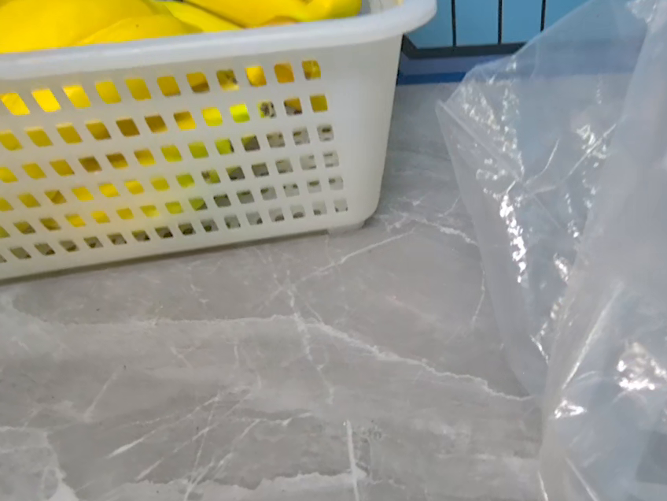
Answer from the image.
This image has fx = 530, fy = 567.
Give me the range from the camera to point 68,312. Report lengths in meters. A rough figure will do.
~0.28 m

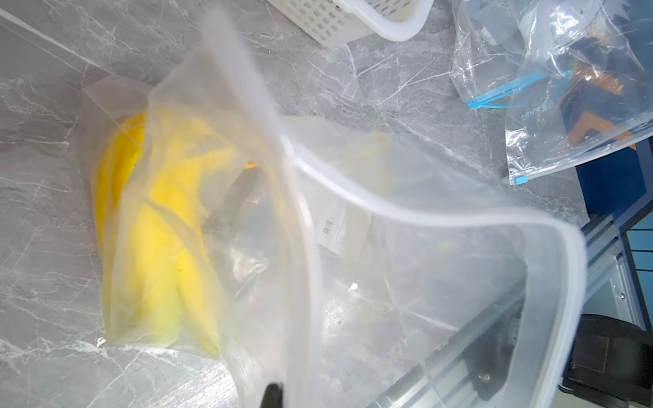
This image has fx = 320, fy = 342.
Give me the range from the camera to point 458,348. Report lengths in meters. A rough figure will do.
~0.44 m

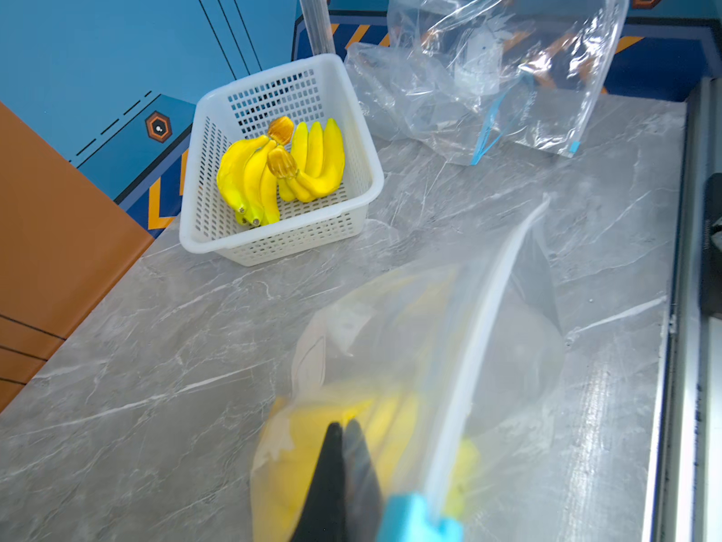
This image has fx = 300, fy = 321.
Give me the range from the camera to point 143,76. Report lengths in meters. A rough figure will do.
~0.46 m

